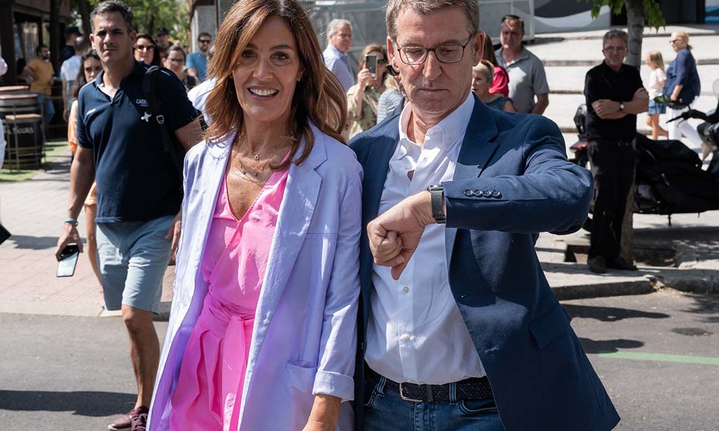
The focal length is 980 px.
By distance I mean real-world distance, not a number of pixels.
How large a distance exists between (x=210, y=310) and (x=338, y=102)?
77cm

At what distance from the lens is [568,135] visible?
17.0 m

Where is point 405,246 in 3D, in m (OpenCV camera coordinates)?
(0.10, 0.07, 2.14)

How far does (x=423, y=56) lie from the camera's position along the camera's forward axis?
246 cm

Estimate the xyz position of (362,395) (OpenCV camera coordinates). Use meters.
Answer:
(0.01, 0.48, 2.63)

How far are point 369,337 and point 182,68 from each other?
1145 cm

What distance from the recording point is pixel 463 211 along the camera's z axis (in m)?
2.11

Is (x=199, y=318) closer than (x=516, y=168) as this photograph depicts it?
No

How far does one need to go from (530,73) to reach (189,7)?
5014cm

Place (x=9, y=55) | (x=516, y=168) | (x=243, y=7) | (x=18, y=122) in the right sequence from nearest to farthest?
(x=516, y=168) < (x=243, y=7) < (x=18, y=122) < (x=9, y=55)

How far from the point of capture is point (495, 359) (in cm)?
236

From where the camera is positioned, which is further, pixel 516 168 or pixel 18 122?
pixel 18 122

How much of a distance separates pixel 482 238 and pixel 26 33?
99.8 ft

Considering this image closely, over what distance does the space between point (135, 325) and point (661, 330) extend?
4.12m

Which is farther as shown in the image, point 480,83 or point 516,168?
point 480,83

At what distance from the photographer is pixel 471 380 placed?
97.2 inches

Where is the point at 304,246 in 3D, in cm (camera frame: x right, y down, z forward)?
(-15, 9, 273)

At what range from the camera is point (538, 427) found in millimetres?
2408

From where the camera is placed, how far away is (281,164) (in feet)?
9.39

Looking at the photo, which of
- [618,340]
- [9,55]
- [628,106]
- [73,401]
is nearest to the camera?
[73,401]

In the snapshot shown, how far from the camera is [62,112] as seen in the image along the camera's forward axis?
25.0m

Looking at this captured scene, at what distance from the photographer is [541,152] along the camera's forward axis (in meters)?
2.36

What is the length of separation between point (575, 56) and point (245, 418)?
63.5 ft
